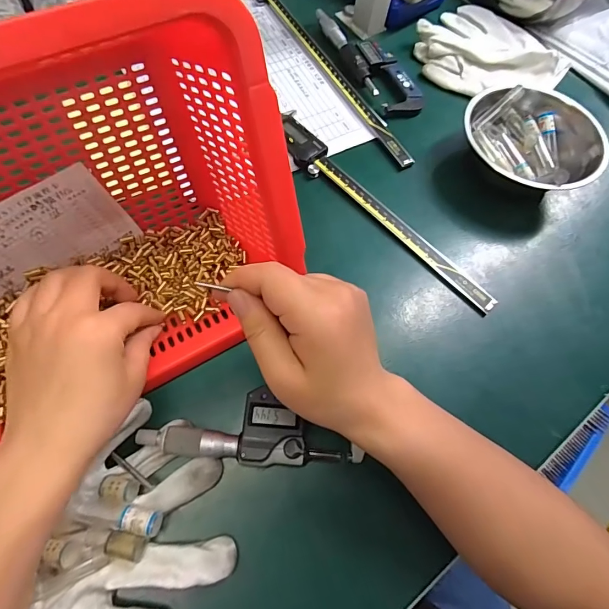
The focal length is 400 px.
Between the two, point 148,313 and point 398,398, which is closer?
point 398,398

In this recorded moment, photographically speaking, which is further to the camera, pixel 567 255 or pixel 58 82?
pixel 567 255

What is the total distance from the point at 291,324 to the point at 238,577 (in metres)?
0.203

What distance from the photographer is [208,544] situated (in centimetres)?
26.5

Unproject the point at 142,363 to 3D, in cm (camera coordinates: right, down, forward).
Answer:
(-10.5, 3.6, 26.3)

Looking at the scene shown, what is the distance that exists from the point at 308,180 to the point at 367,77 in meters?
0.155

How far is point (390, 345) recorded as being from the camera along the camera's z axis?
0.338 m

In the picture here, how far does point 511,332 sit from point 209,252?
259 mm

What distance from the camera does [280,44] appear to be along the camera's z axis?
453mm

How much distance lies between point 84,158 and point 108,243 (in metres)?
0.069

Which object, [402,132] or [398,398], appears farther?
[402,132]

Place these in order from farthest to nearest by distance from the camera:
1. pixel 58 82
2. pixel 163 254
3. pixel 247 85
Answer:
pixel 163 254 > pixel 58 82 > pixel 247 85

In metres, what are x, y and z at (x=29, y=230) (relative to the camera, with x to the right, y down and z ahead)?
(-0.186, -0.052, 0.261)

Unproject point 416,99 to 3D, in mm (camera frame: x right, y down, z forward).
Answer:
(123, -229, 418)

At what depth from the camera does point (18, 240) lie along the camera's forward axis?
26.2 centimetres

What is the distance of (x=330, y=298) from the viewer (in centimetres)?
20.4

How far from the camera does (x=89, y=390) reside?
224mm

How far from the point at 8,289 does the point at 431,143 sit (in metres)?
0.401

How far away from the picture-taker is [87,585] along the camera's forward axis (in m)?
0.251

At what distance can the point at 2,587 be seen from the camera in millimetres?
199

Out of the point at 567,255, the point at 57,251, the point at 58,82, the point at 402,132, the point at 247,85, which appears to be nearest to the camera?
the point at 247,85

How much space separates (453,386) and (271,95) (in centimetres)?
25.1

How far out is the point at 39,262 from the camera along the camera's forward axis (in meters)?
0.285
